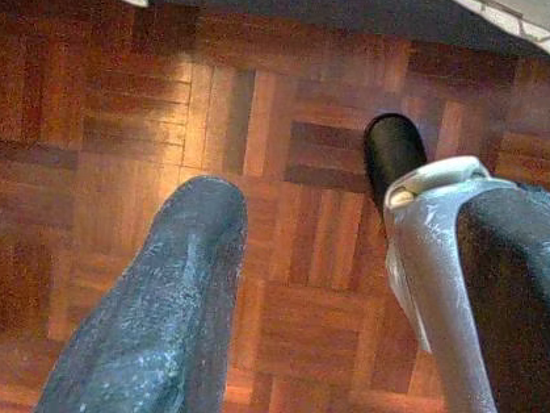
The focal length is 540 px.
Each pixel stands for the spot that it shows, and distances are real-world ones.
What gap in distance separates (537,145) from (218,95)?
0.396 m

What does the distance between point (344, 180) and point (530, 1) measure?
37.8 cm

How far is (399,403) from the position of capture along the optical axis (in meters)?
0.709

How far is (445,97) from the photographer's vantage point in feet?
2.044

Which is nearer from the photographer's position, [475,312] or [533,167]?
[475,312]

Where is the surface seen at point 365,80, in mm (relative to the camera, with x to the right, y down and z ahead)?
(110, -152, 628)

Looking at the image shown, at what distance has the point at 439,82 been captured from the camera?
2.035 feet

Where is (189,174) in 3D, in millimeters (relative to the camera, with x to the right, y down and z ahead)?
(-106, -40, 668)

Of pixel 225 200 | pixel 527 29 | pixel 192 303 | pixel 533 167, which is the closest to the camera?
pixel 192 303

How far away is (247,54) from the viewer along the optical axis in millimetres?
635

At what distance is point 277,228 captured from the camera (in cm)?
67.1

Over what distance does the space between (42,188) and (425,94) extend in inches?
19.52

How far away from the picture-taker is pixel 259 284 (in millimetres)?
690

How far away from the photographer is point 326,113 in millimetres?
640

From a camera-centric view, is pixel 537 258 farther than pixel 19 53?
No

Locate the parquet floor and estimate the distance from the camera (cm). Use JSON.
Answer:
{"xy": [89, 129], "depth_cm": 67.0}

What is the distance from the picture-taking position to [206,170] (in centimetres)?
66.4

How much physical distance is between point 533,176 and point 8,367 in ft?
2.415
